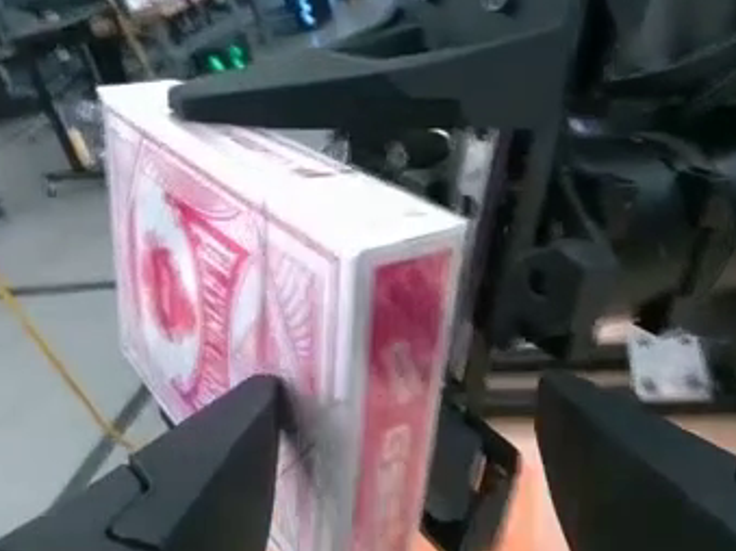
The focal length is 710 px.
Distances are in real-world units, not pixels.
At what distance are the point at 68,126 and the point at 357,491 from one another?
4.504 metres

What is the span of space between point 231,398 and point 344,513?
0.025m

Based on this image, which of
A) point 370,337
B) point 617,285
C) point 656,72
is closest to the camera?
point 370,337

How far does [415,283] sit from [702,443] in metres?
0.039

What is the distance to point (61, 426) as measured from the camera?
2.192 m

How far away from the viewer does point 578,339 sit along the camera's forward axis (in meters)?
0.183

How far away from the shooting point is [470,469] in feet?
0.581

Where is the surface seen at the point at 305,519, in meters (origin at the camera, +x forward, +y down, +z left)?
(0.109, 0.038, 0.010)

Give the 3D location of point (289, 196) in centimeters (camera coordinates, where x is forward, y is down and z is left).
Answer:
(9.9, -1.1, 1.1)

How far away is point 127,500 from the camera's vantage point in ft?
0.215

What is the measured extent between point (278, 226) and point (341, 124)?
0.046 metres

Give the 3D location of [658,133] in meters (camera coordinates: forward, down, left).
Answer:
(0.223, -0.045, -0.091)

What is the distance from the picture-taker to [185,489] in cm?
6.8

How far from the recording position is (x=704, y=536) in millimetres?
65

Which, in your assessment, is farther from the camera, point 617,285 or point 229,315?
point 617,285

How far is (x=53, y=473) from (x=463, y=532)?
6.892ft

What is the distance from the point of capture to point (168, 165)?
0.401 ft

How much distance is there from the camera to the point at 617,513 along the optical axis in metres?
0.081

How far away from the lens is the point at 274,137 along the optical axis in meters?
0.131

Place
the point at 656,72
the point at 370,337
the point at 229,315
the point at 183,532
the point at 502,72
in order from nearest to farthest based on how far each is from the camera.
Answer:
the point at 183,532, the point at 370,337, the point at 229,315, the point at 502,72, the point at 656,72

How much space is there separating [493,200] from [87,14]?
4415mm

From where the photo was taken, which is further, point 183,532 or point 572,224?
point 572,224
